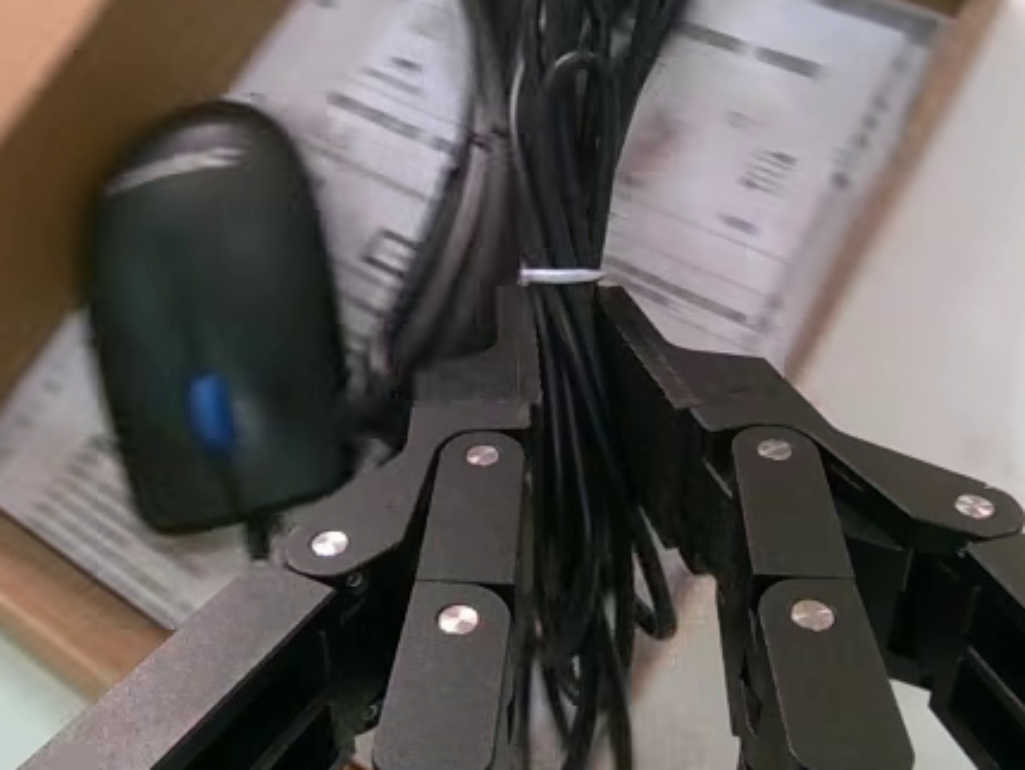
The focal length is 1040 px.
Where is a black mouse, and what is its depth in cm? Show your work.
Location: (213, 296)
Endpoints: (184, 112), (242, 520)
Apparent span = sqrt((242 - 184)**2 + (520 - 112)**2) = 412 px
Physical span ~ 9.9 cm
Distance from the camera = focal length * physical span / apparent span = 1040 * 9.9 / 412 = 25.0 cm
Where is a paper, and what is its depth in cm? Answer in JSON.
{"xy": [768, 125], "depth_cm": 25.4}
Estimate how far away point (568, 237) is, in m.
0.17
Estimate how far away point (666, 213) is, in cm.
25.0
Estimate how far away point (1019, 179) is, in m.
0.24
